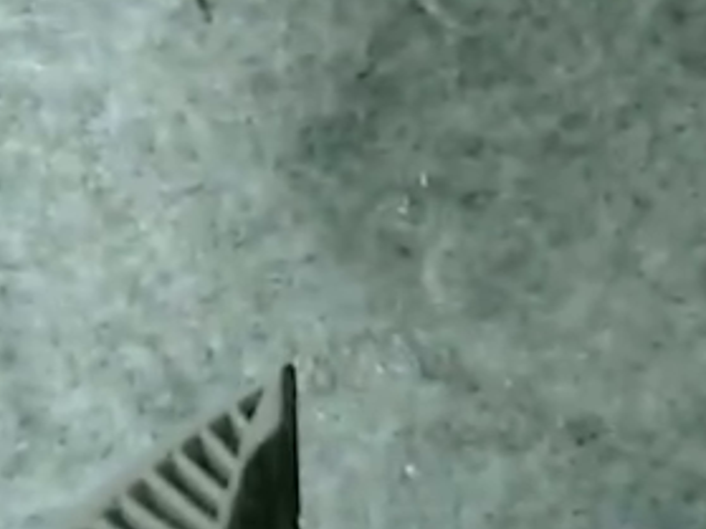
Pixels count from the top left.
**What's nearer the camera in this picture, point 279,525 or point 517,401?**
Point 279,525

**How far away does point 421,89 sit from the point where this was shot?**
114 mm

**Given 260 mm, is point 621,322 nearer the camera than that? (Y/N)**
Y

**Checking: how far is point 99,6 from my camera right now?**
110 mm

**I'm wondering how far point 621,322 is from point 99,6.**
62 mm

